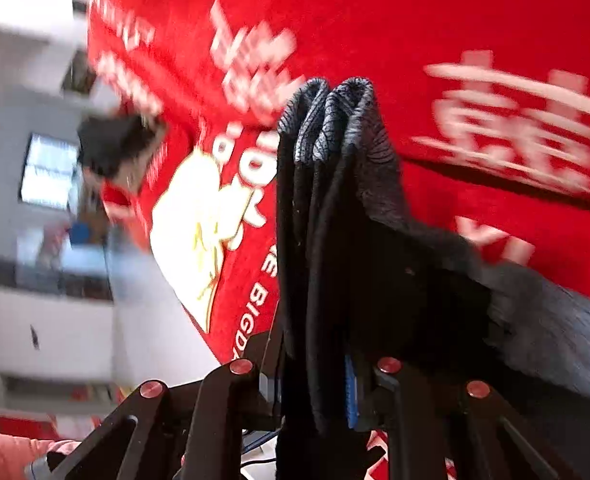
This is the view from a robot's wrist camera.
Please tell me the depth of the surface at (240, 77) as seen from the camera. A rough figure will do.
Answer:
0.43 meters.
Give the pixel coordinates of the pale yellow garment.
Answer:
(197, 234)
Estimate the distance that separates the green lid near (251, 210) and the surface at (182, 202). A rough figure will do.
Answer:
I can't find the green lid in this picture.
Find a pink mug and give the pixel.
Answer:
No pink mug in view, so I can't say.
I'd like the distance from the camera to the surface at (484, 182). A rough figure will do.
Answer:
0.26 meters.
